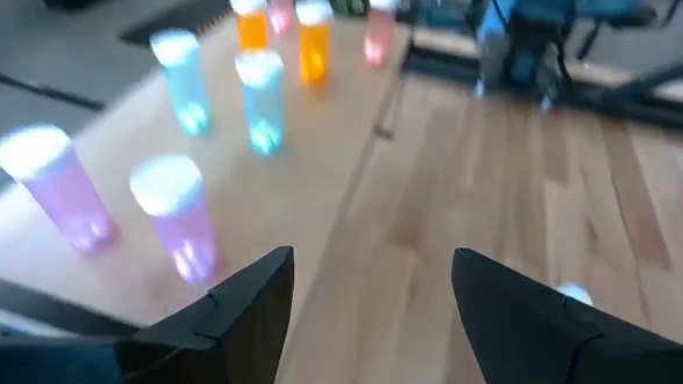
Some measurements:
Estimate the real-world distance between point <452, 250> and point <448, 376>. The distance is about 13.2 centimeters.
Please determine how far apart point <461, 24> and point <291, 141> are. I get 260.0 centimeters.
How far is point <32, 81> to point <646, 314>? approx 270.8 centimeters
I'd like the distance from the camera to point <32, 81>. Roughly 205.8 centimeters from the viewpoint.
